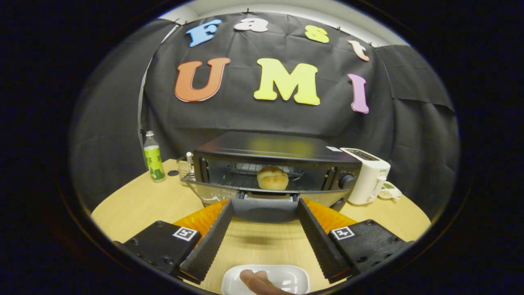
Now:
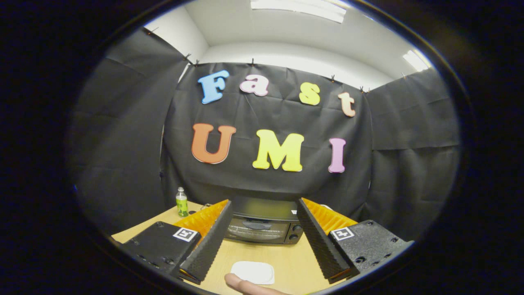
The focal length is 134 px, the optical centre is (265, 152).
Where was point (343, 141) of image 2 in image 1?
[363, 80]
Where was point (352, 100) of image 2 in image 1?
[363, 48]
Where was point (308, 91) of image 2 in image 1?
[315, 31]
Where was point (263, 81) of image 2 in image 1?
[261, 22]
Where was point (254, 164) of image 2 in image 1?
[257, 95]
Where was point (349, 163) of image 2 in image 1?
[372, 106]
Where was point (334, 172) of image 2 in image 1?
[358, 111]
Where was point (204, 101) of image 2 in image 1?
[191, 45]
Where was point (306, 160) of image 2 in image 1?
[324, 93]
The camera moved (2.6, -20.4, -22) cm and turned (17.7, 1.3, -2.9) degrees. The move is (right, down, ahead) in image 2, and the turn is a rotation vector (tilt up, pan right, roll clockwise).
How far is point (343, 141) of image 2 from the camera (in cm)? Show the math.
Same point in image 1: (363, 80)
Lens distortion: too large to triangulate
Estimated depth ~ 94.1 cm
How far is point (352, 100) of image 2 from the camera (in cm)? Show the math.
Same point in image 1: (363, 48)
Lens distortion: too large to triangulate
Estimated depth ~ 103.2 cm
